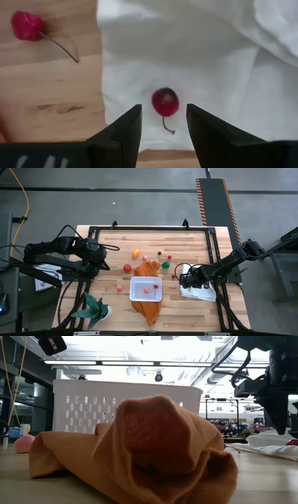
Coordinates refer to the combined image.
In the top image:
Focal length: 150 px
How far does the cherry at 165,101 sit from the gripper fingertips, in m?
Answer:
0.014 meters
